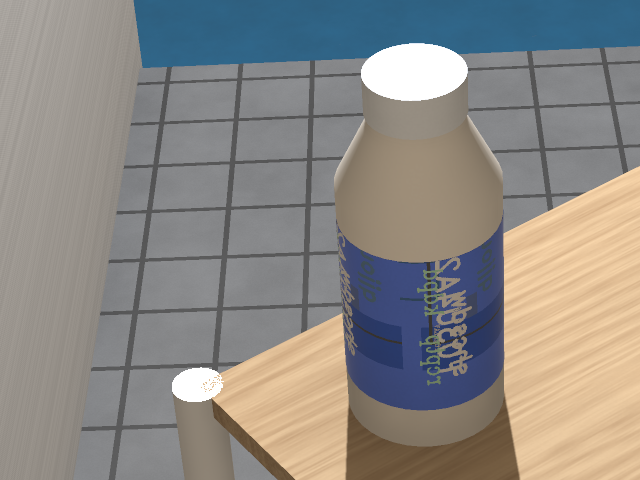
<question>Give the depth of the bottle relative to the camera. (Unit: cm)</question>
<answer>56.3</answer>
<question>What width must the gripper clear to close on the bottle (cm)?</question>
<answer>4.8</answer>
